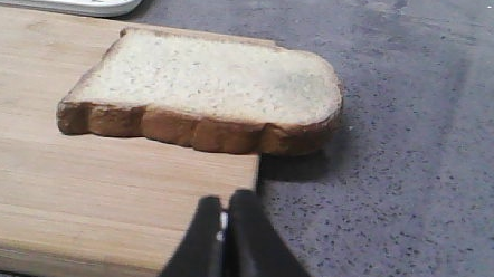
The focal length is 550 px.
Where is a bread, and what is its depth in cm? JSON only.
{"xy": [224, 94], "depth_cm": 28.7}
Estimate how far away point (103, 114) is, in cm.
26.6
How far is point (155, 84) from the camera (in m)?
0.29
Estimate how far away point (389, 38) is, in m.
0.48
